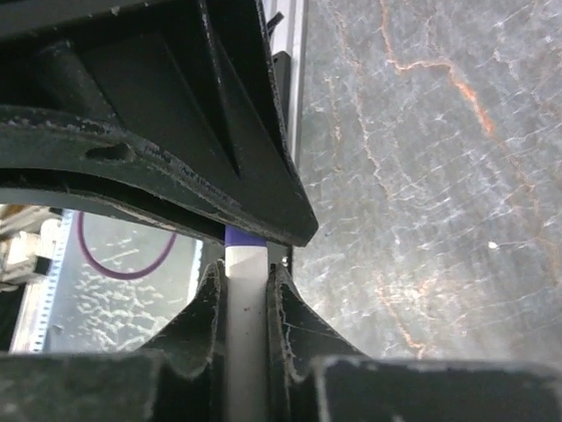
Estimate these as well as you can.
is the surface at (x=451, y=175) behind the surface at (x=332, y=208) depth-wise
no
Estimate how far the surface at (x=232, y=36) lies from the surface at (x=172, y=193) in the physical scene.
1.9 in
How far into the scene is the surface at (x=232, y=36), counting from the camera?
4.8 in
